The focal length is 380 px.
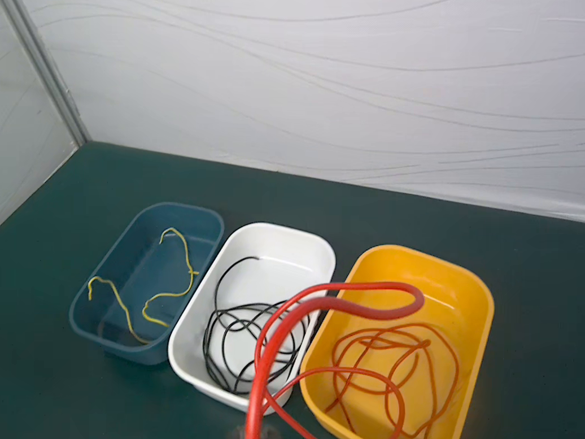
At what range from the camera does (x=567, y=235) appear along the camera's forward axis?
613 mm

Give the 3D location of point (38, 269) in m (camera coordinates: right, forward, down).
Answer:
(-0.457, 0.636, 0.085)

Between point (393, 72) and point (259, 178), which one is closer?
point (393, 72)

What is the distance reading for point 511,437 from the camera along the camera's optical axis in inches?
16.96

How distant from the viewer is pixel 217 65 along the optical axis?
0.673 meters

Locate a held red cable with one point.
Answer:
(366,288)

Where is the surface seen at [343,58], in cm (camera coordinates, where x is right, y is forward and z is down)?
(7.4, 59.9, -22.8)

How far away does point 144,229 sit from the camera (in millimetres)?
627

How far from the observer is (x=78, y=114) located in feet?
2.888

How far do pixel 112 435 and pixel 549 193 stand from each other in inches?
28.29

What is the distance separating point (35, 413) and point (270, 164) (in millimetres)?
559

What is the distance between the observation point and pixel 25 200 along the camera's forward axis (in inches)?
30.47

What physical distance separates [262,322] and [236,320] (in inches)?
1.47

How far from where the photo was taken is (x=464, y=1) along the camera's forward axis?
50.7 cm

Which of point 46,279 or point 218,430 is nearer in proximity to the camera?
point 218,430

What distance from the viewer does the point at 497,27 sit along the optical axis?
20.33 inches

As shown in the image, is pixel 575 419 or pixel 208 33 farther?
pixel 208 33

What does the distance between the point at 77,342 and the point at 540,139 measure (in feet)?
2.412
